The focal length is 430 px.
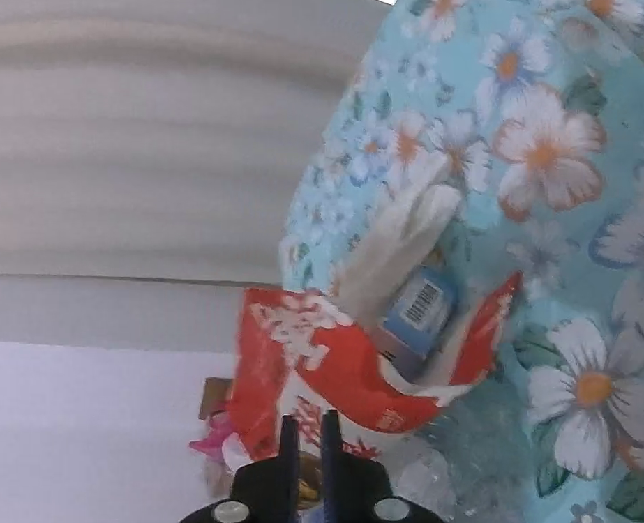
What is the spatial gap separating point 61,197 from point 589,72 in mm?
1294

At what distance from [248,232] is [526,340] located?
4.142 feet

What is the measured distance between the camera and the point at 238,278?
153.3 cm

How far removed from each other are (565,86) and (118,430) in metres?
1.699

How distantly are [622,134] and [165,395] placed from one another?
154.0 cm

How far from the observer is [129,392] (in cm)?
135.6

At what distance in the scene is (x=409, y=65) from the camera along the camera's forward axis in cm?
30.6

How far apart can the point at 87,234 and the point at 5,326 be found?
1.340 ft

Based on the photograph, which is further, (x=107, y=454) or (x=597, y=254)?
(x=107, y=454)

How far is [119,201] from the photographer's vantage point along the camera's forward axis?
1175 mm

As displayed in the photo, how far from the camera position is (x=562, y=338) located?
0.549 feet

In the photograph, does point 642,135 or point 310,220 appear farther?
point 310,220

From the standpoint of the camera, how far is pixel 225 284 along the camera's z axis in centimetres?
153.3

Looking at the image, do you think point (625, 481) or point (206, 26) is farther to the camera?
point (206, 26)

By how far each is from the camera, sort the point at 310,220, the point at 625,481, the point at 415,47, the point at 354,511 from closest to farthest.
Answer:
the point at 354,511 → the point at 625,481 → the point at 415,47 → the point at 310,220

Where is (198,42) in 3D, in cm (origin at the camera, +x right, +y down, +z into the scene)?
(-28.4, -53.3, 90.6)

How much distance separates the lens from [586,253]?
6.32 inches

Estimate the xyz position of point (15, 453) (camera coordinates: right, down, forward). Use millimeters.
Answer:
(-1173, 688, 1208)

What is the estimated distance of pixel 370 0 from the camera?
0.882 m

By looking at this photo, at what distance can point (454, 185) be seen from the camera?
0.254m

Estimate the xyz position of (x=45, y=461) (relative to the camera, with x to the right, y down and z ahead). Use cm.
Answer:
(-104.9, 72.2, 124.7)

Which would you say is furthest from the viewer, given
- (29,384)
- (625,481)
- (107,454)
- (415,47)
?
(107,454)

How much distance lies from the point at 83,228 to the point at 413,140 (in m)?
1.203
